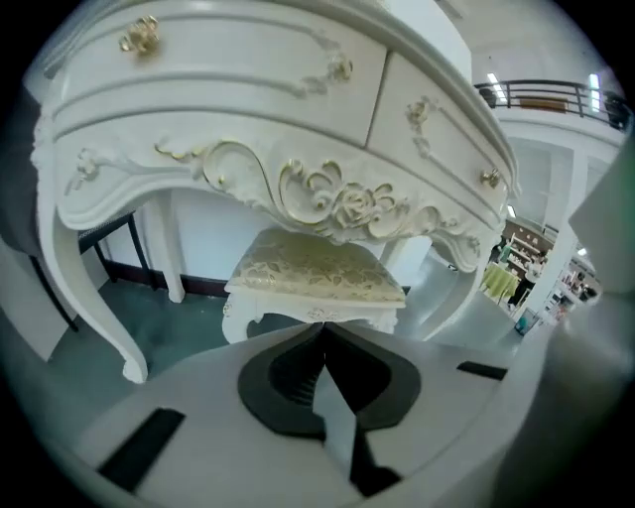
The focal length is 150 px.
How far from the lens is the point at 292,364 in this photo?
71 mm

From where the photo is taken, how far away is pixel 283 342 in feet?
0.26

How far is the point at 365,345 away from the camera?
0.240ft

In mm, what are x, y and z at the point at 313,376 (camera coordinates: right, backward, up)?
(-4, -87, -87)

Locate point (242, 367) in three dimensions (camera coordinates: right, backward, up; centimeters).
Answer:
(-3.5, -5.4, -5.3)

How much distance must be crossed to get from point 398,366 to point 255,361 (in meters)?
0.07

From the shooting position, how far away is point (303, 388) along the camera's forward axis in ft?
0.25

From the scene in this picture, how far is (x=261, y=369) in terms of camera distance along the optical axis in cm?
5.4

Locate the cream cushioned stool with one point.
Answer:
(318, 274)

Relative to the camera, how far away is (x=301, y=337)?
8.5 cm

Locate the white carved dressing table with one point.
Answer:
(247, 99)

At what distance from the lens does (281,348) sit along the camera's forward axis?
0.235 ft

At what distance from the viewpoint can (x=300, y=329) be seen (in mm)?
95
